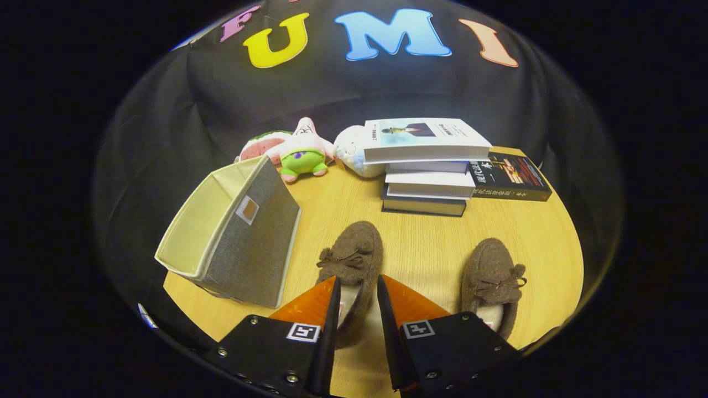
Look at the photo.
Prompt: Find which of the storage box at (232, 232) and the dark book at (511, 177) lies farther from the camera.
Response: dark book

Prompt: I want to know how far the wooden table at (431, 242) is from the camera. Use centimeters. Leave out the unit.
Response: 29.8

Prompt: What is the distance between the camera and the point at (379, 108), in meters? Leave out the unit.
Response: 0.533

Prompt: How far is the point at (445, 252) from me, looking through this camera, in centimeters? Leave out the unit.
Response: 27.8

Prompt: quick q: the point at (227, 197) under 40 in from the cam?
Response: Yes

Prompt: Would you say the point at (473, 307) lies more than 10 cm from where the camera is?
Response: Yes

